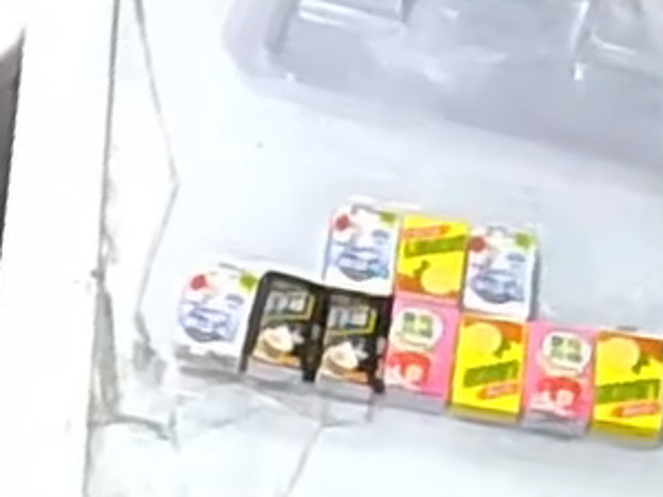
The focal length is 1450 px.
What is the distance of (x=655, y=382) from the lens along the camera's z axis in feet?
1.13

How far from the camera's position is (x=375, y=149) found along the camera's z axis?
1.260 feet

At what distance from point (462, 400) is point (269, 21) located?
126mm

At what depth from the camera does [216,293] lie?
0.35 m

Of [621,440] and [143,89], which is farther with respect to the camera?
[143,89]

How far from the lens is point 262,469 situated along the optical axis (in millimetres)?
340

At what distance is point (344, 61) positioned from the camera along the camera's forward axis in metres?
0.40

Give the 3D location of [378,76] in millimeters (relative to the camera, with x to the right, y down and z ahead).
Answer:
(13, -47, 401)

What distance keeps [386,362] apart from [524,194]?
0.06 metres

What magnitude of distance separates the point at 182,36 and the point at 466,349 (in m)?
0.12

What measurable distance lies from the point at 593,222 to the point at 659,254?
0.061ft

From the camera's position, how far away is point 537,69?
409mm

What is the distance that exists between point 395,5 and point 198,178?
0.276 feet

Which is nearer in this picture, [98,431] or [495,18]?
[98,431]

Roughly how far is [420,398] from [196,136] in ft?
0.31

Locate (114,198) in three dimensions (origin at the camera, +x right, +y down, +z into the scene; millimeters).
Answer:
(-57, -13, 380)

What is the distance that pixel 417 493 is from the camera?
33.9cm

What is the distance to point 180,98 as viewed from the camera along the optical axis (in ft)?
1.29

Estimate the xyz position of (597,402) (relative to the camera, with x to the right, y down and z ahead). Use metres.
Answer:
(0.062, 0.036, 0.343)

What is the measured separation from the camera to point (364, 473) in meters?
0.34
